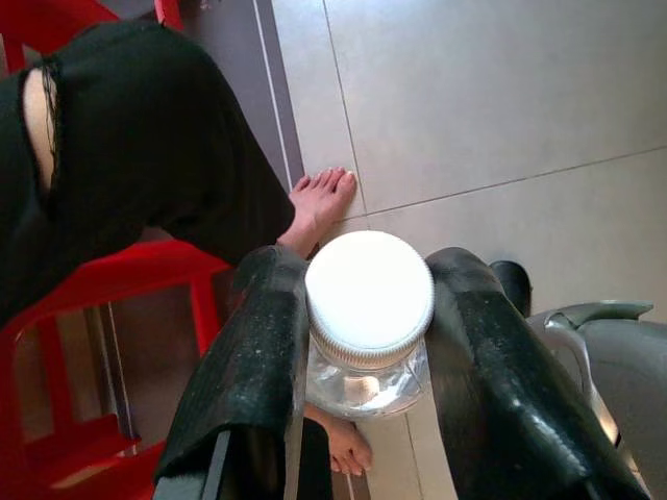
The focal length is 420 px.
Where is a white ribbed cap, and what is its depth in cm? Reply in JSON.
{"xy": [369, 283], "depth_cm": 8.6}
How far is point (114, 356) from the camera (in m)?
0.81
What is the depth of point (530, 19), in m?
0.62
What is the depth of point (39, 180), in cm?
22.2
